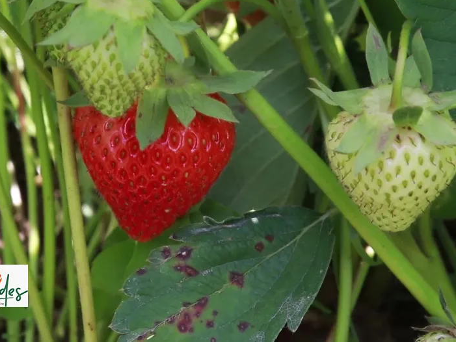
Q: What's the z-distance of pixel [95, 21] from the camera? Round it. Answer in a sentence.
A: Pixel [95, 21] has a depth from the camera of 16 cm.
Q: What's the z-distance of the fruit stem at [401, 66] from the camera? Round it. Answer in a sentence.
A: The fruit stem at [401, 66] has a depth from the camera of 16 cm.
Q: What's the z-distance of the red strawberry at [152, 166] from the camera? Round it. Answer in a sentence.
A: The red strawberry at [152, 166] has a depth from the camera of 19 cm.
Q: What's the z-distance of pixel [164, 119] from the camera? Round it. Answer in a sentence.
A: Pixel [164, 119] has a depth from the camera of 18 cm.
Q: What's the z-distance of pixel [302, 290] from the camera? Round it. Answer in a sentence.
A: Pixel [302, 290] has a depth from the camera of 19 cm.
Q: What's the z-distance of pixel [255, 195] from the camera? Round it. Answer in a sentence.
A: Pixel [255, 195] has a depth from the camera of 23 cm.
